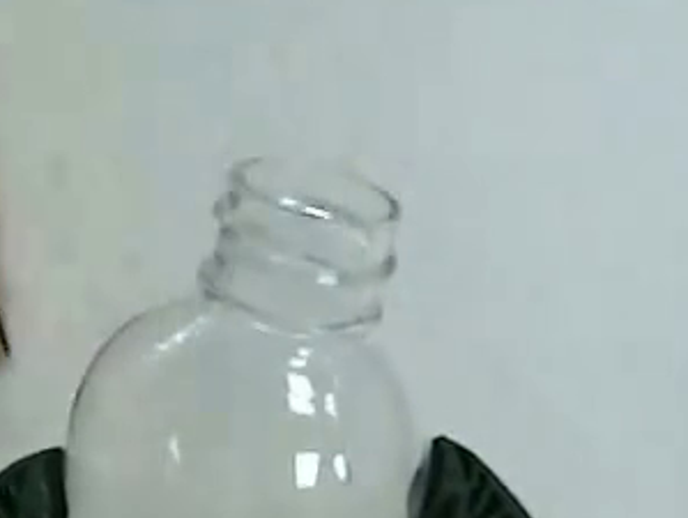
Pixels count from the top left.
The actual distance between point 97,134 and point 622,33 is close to 170mm.
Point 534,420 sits 284mm from the camera.
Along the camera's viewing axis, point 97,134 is 308mm out.
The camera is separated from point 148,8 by 329mm.
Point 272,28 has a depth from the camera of 331mm.
